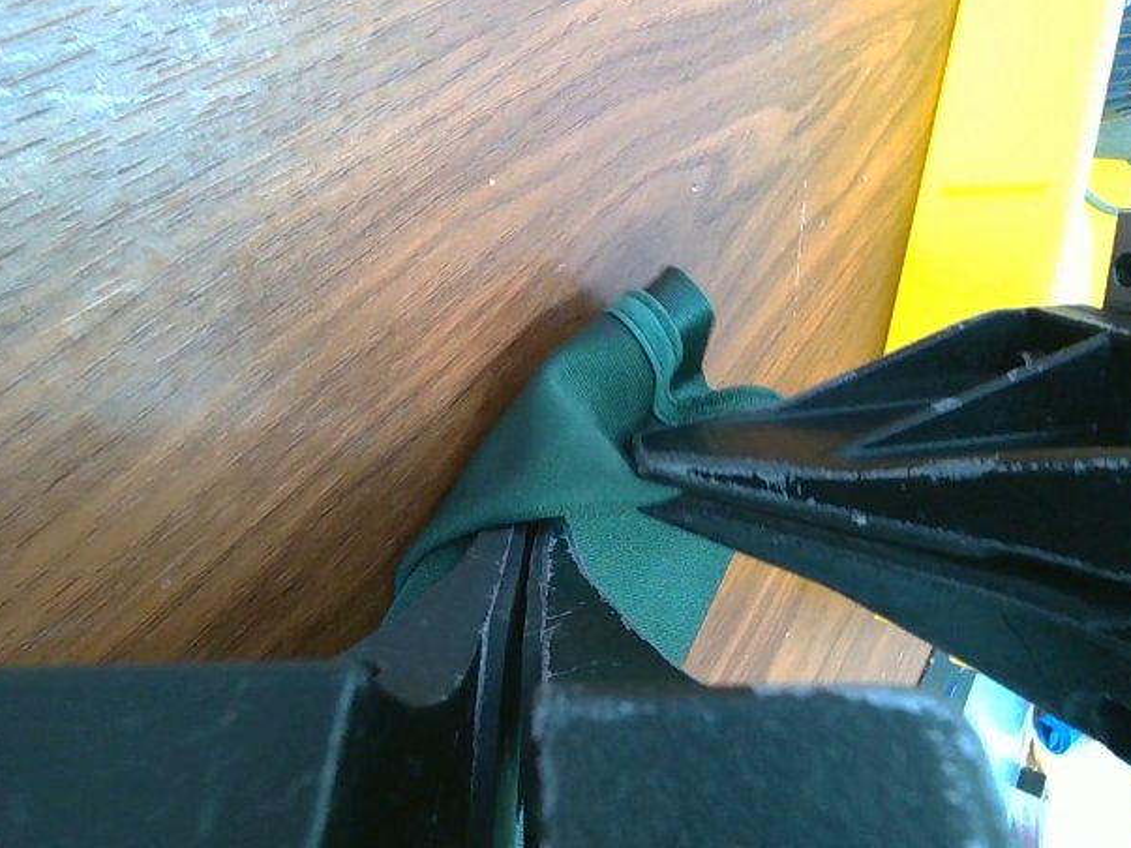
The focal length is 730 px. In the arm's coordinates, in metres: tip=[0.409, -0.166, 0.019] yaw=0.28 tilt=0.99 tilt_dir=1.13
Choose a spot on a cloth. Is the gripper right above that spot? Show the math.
Cloth: at (627, 378)
Where the gripper would land: (497, 513)
Gap right in the picture ≈ 0.019 m
Gap up in the picture ≈ 0.029 m
Picture right, in the arm's axes = (cos(yaw), sin(yaw)) = (cos(0.28), sin(0.28)) = (0.961, 0.276)
Picture up, in the arm's axes = (-sin(yaw), cos(yaw)) = (-0.276, 0.961)
Move = gap right * picture right + gap up * picture up = 0.019 * (0.961, 0.276) + 0.029 * (-0.276, 0.961) = (0.010, 0.033) m
Target = tip + move = (0.409, -0.166) + (0.010, 0.033) = (0.419, -0.133) m
Length of the move = sqrt(0.010^2 + 0.033^2) = 0.034 m
Lined up (within 0.02 m)? 0.034 >= 0.02, so no
